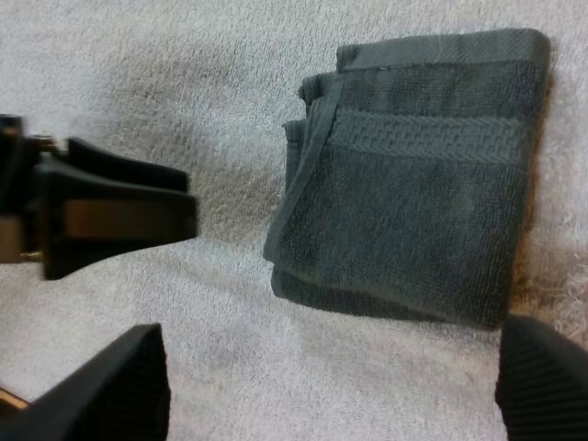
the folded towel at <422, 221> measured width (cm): 15.8
